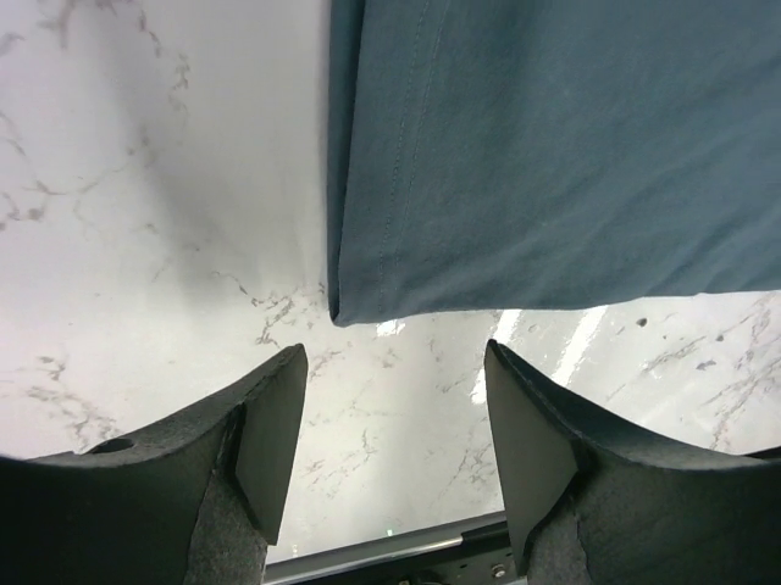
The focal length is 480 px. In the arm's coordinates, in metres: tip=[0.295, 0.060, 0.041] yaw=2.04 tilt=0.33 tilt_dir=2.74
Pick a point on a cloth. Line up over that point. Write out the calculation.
Cloth: at (535, 152)
Where the gripper would land: (374, 304)
Offset right in the image: about 0.058 m
Offset up in the image: about 0.047 m
Image right, in the arm's axes = (cos(yaw), sin(yaw)) = (cos(2.04), sin(2.04)) = (-0.452, 0.892)
Image up, in the arm's axes = (-sin(yaw), cos(yaw)) = (-0.892, -0.452)
Move = offset right * image right + offset up * image up = 0.058 * (-0.452, 0.892) + 0.047 * (-0.892, -0.452) = (-0.068, 0.030) m
Goal = tip + move = (0.295, 0.060) + (-0.068, 0.030) = (0.227, 0.090) m
Distance to move = sqrt((-0.068)^2 + 0.030^2) = 0.074 m
Lined up to begin with (within 0.02 m)? 0.074 >= 0.02, so no
